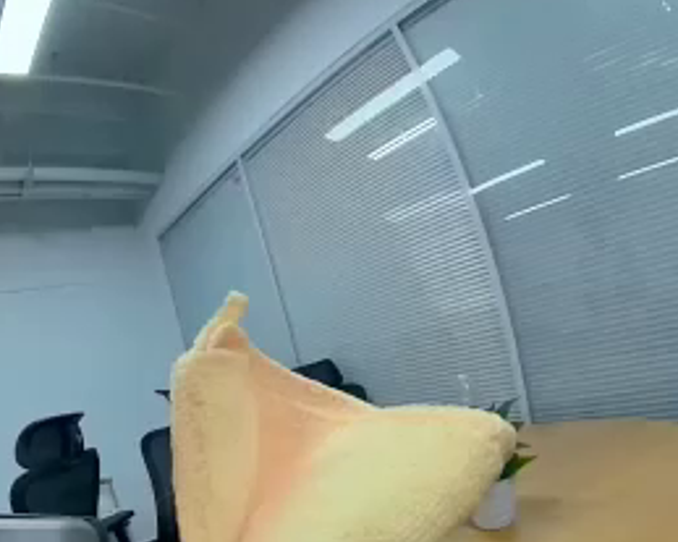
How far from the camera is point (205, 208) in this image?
257.8cm

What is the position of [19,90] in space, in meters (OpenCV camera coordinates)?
(-1.970, -1.356, 2.115)

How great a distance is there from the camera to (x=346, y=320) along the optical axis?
1.91 meters

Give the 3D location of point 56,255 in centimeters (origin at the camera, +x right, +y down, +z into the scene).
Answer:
(-202.6, -22.7, 248.8)

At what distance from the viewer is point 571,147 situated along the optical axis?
1.35m

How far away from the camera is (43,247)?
244.5cm

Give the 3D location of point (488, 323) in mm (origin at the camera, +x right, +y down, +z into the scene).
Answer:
(567, 178, 1521)

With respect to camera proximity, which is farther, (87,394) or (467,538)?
(87,394)

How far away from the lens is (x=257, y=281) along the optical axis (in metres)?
2.28

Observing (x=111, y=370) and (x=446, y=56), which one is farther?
(x=111, y=370)

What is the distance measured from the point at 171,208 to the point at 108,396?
144.8 cm

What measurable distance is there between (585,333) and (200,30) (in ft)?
9.04

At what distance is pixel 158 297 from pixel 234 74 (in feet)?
5.47

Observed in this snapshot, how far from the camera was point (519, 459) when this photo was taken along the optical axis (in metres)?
0.63

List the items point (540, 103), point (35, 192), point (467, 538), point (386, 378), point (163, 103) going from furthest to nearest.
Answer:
point (163, 103) > point (35, 192) > point (386, 378) > point (540, 103) > point (467, 538)

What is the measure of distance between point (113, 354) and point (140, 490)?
1.01m

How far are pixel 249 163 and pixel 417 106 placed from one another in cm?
102.7

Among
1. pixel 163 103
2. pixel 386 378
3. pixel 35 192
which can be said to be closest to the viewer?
pixel 386 378

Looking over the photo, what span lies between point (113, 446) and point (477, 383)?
7.472 ft

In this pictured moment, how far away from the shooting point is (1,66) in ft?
4.86

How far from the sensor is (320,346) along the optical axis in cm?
201.0

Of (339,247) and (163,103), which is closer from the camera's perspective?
(339,247)

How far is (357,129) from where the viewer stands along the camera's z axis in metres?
1.88
